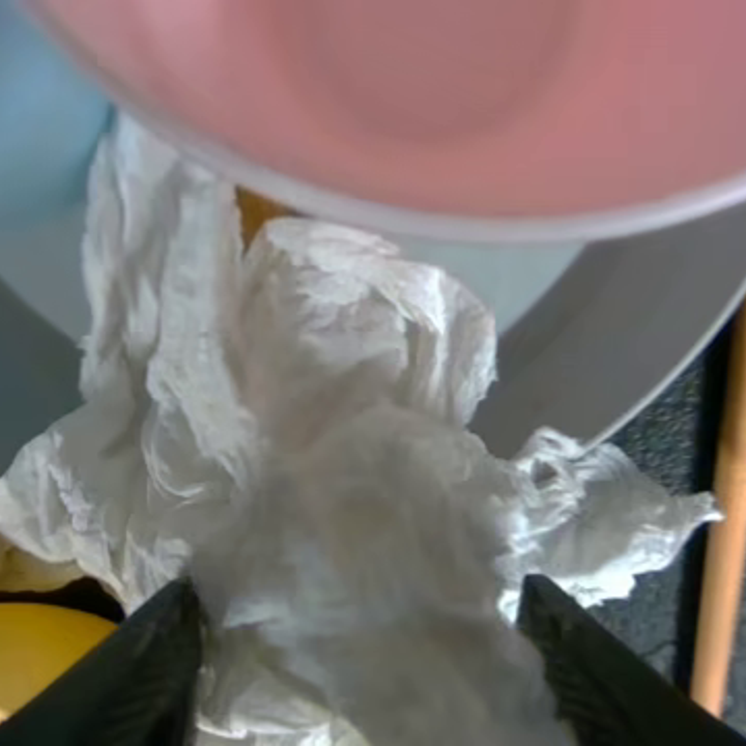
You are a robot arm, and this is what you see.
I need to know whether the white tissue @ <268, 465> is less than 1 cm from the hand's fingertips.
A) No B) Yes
A)
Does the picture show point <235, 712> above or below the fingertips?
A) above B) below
B)
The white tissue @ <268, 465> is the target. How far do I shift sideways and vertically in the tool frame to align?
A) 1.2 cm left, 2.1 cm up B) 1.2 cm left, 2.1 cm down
A)
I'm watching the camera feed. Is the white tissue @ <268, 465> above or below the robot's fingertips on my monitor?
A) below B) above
B)
